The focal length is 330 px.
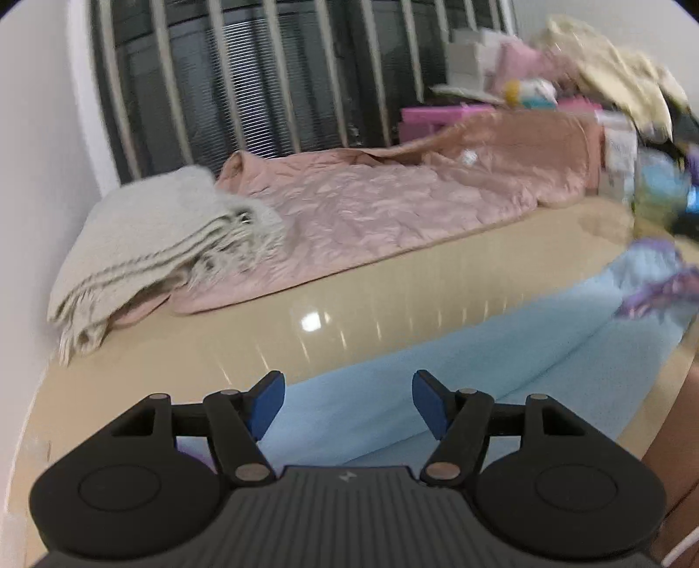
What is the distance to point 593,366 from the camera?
0.539ft

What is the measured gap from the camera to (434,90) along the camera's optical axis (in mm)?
788

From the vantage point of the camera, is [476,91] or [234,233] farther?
[476,91]

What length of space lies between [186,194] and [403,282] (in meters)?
0.308

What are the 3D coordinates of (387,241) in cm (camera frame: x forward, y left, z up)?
(36.5, -4.6, 6.2)

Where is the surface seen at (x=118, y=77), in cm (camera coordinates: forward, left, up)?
(49.9, 54.7, 52.6)

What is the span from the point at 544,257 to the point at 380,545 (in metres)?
0.333

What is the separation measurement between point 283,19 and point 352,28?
20.5 centimetres

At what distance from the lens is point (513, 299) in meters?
0.248

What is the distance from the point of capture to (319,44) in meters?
0.666

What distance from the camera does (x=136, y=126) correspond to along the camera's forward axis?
0.594 meters

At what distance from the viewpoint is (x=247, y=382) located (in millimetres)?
224

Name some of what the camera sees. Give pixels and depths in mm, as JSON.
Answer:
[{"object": "pink quilted cover", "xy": [371, 205], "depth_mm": 483}, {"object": "folded grey fringed blanket", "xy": [143, 244], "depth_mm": 326}, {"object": "light blue cloth", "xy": [436, 363], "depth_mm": 204}]

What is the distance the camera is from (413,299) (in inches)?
10.84

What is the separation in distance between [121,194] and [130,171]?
253mm

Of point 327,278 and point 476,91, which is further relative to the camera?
point 476,91

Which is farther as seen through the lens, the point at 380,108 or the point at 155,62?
the point at 380,108

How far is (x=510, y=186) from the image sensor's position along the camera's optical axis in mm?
426
